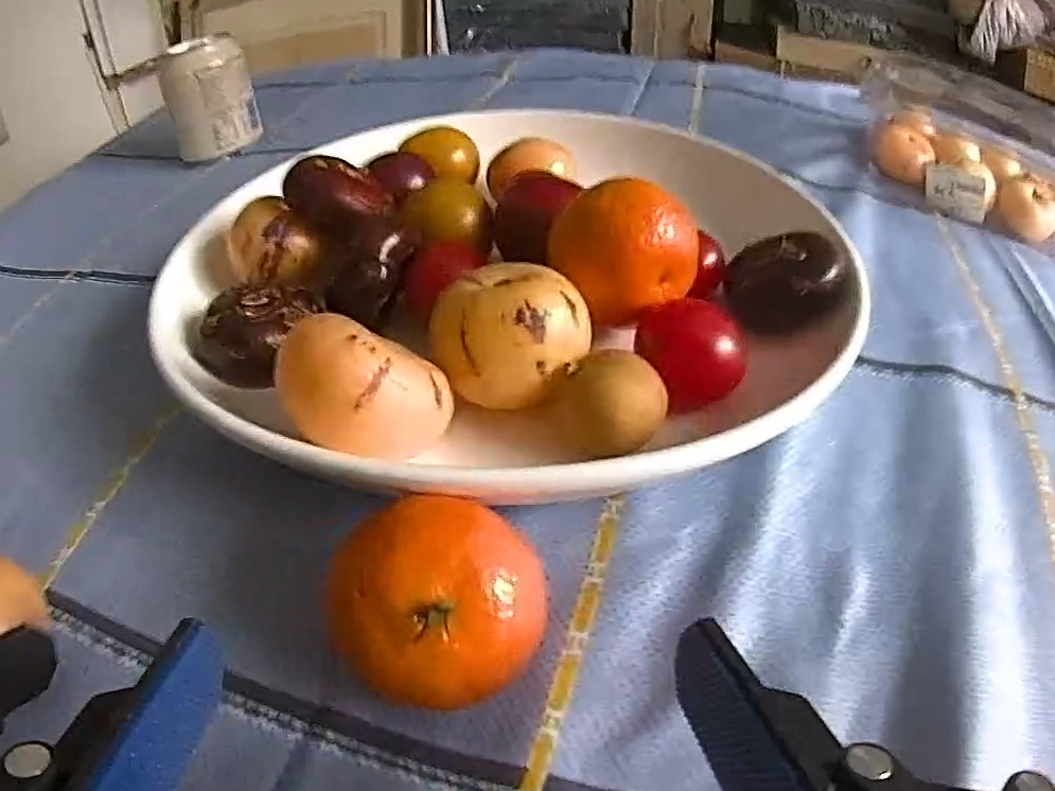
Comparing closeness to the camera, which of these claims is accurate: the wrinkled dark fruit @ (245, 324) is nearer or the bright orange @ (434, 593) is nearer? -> the bright orange is nearer
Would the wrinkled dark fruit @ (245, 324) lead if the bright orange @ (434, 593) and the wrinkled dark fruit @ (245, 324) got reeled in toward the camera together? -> no
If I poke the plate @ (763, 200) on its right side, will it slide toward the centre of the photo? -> yes
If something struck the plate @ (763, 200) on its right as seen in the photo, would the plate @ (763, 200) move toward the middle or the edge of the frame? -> the middle
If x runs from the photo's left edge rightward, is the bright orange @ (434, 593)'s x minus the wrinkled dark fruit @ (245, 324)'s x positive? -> yes
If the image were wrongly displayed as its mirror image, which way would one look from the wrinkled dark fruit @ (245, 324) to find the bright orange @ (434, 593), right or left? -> left
